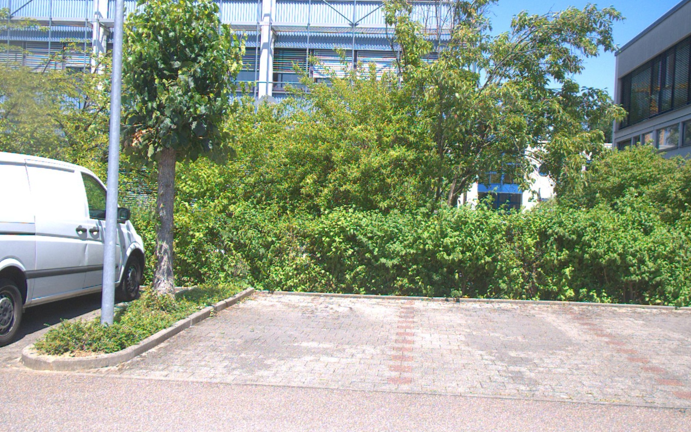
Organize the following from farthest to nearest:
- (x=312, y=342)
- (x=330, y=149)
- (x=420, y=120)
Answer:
1. (x=420, y=120)
2. (x=330, y=149)
3. (x=312, y=342)

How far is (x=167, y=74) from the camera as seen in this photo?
780 centimetres

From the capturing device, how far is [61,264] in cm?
749

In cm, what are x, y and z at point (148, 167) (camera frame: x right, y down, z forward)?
(-253, -59, 836)

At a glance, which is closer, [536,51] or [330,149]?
[330,149]

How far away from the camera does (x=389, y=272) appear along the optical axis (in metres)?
10.6

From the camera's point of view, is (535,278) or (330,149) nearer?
(535,278)

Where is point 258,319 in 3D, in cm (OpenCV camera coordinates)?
(-110, 125, 820)

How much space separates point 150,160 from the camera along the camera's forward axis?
834 centimetres

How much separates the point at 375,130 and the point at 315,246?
82.4 inches

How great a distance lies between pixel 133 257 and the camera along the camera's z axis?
31.6 feet

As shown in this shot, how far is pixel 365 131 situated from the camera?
1112 centimetres

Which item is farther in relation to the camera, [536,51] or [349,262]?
[536,51]

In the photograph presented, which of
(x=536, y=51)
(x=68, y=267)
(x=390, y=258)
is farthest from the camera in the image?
(x=536, y=51)

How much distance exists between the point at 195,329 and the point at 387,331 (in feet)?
7.29

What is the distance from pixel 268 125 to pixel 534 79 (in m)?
6.32

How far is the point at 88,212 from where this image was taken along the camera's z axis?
8.23 metres

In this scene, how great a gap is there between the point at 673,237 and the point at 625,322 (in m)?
2.46

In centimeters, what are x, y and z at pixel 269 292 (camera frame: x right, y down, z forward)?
(-123, 117, 1052)

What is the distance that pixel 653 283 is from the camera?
10.2m

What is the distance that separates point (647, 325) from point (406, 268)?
3.83 m

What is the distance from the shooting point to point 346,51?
1175 cm

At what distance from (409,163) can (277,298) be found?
404 centimetres
